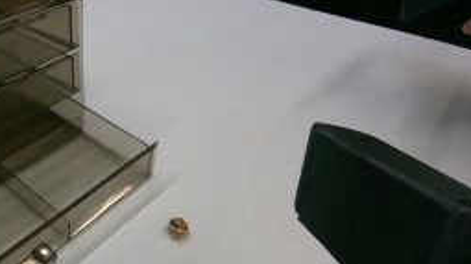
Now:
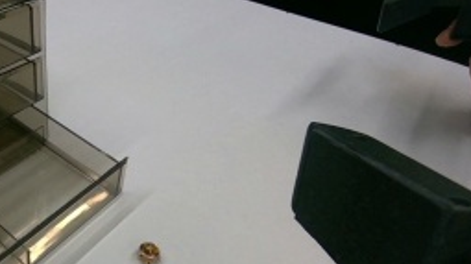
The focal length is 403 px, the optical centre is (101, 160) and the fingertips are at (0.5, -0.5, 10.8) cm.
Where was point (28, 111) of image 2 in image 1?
[64, 103]
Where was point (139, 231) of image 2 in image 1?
[169, 208]
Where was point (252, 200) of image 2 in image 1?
[276, 182]
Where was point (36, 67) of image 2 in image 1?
[73, 61]
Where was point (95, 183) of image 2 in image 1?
[124, 166]
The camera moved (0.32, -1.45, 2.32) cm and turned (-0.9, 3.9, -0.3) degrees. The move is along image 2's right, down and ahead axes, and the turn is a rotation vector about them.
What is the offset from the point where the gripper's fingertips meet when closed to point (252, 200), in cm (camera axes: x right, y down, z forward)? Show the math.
Same point in image 1: (276, 182)
Lens distortion: small
Corrected for the turn = (276, 182) rotated by (0.9, -3.9, 0.3) degrees = (244, 176)
Shift in y = 176 - 200 = -24 px
Pixels from centre = 176 - 160 = 16 px
Depth = (focal length × move down - pixels from centre × move ahead) / shift = (403 × (-1.45) - 16 × 2.32) / (-24) = (-584.35 - 37.12) / (-24) = -621.47 / (-24) = 25.9 cm
Right of the camera = (x - centre x) × depth / focal length = (252 - 101) × 25.9 / 403 = 9.7 cm
Down from the camera = (y - centre y) × depth / focal length = (200 - 160) × 25.9 / 403 = 2.6 cm
From the fingertips = (right, down, depth) - fingertips = (9.7, 2.6, 25.9) - (0.5, -0.5, 10.8) = (9.2, 3.1, 15.1) cm
Between the fingers? no
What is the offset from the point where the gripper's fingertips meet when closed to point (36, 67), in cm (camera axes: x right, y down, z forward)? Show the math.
Same point in image 1: (73, 61)
Lens distortion: small
Corrected for the turn = (73, 61) rotated by (0.9, -3.9, 0.3) degrees = (46, 53)
Shift in y = 53 - 67 = -14 px
Pixels from centre = 53 - 160 = -107 px
Depth = (focal length × move down - pixels from centre × move ahead) / shift = (403 × (-1.45) - (-107) × 2.32) / (-14) = (-584.35 - (-248.24)) / (-14) = -336.11 / (-14) = 24.0 cm
Right of the camera = (x - centre x) × depth / focal length = (36 - 101) × 24.0 / 403 = -3.9 cm
Down from the camera = (y - centre y) × depth / focal length = (67 - 160) × 24.0 / 403 = -5.5 cm
From the fingertips = (right, down, depth) - fingertips = (-3.9, -5.5, 24.0) - (0.5, -0.5, 10.8) = (-4.4, -5.0, 13.2) cm
Between the fingers? no
